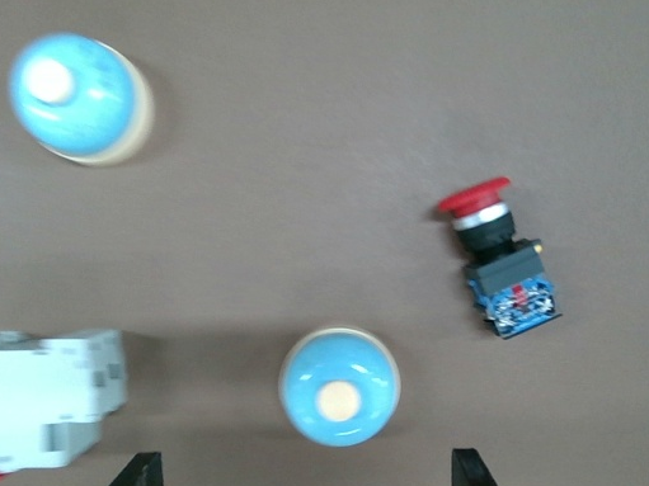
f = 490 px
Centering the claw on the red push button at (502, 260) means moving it 9.2cm right and 6.0cm up.
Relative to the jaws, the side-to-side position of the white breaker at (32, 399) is 14.2cm left.
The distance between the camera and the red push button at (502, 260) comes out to 24.2cm.
